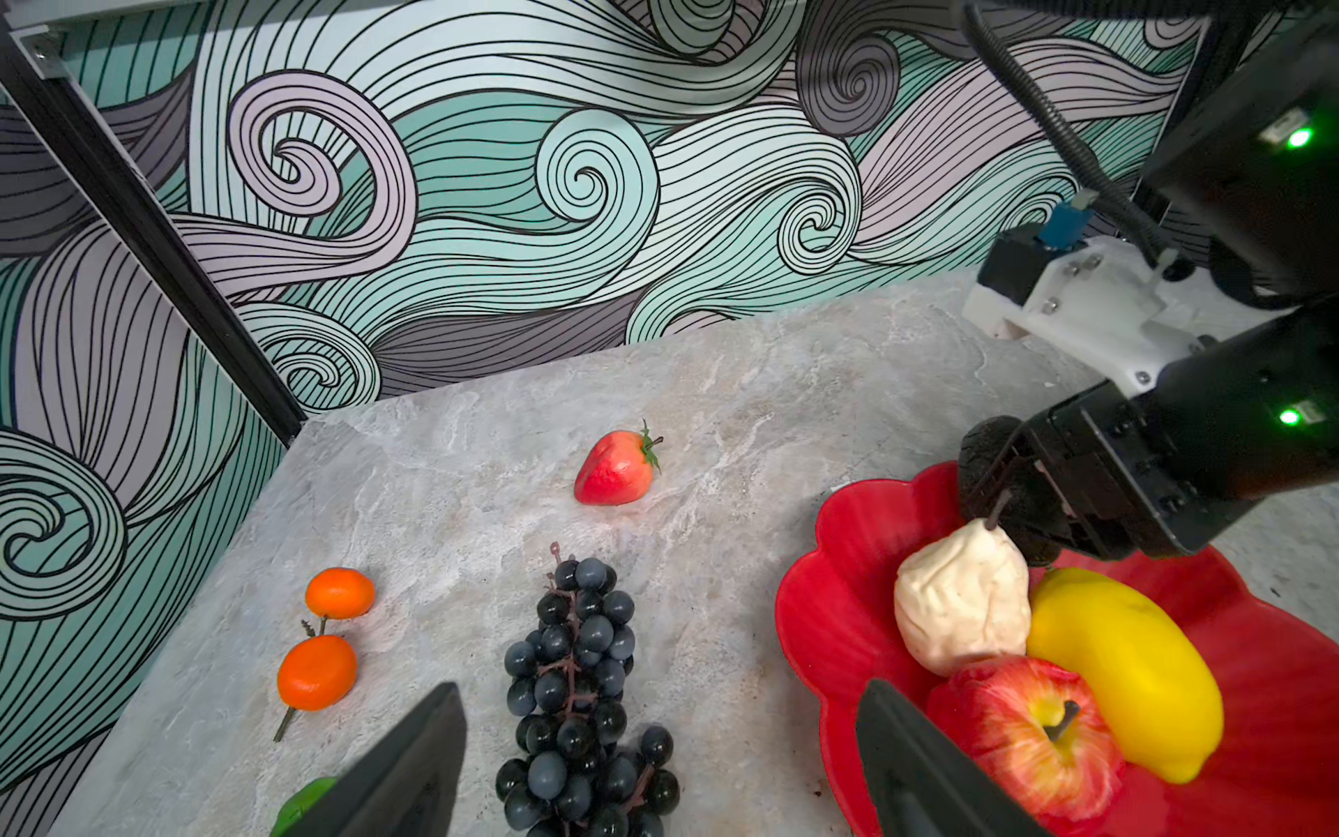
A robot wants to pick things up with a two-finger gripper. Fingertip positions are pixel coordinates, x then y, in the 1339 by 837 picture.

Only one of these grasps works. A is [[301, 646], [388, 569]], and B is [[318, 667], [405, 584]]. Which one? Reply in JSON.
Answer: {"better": "A", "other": "slips"}

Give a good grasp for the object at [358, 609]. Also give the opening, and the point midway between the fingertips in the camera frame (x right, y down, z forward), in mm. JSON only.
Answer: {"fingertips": [[298, 629], [402, 580]], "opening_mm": 76, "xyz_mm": [-239, 128, 362]}

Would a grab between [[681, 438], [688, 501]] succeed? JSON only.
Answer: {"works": false, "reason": "misses"}

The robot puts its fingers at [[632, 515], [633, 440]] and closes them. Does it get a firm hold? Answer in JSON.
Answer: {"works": true}

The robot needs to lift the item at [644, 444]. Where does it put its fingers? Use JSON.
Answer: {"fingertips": [[575, 466], [665, 476]]}

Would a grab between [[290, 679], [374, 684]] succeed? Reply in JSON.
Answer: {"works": true}

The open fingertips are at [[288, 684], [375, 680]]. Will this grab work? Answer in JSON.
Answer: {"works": true}

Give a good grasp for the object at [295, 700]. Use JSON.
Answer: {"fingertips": [[285, 732], [371, 639]]}

